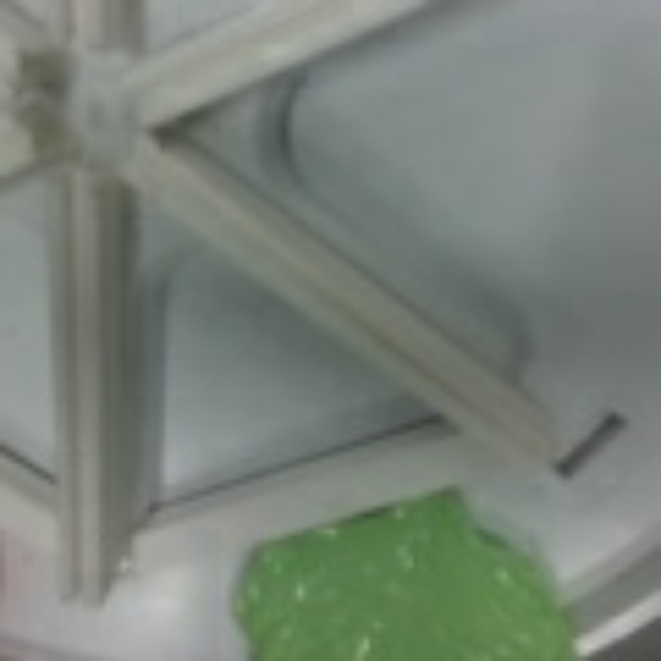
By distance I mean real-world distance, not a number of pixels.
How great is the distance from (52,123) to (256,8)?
0.116ft

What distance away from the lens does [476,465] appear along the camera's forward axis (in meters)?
0.153

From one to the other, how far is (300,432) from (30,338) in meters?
0.053

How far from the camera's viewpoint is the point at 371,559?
0.550 ft

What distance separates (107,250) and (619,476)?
102 mm

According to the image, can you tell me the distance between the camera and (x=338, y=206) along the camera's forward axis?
0.143 meters

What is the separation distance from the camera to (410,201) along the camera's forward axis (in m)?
0.142

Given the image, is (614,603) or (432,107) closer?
(432,107)

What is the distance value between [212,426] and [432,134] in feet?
0.231

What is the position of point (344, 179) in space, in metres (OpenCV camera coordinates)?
(-0.002, -0.030, 0.141)

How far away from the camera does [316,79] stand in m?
0.135

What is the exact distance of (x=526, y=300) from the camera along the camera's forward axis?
0.478 feet

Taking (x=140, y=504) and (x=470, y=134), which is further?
(x=140, y=504)

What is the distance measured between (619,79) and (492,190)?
25 millimetres

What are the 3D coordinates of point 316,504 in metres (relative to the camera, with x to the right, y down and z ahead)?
(-0.008, 0.028, 0.160)

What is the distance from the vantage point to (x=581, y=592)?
17.0cm

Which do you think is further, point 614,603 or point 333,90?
point 614,603

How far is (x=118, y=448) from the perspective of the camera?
0.154 m

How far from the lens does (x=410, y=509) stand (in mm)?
165

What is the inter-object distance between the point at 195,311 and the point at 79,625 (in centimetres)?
8.3

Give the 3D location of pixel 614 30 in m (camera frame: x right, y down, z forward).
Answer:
(0.038, -0.048, 0.125)
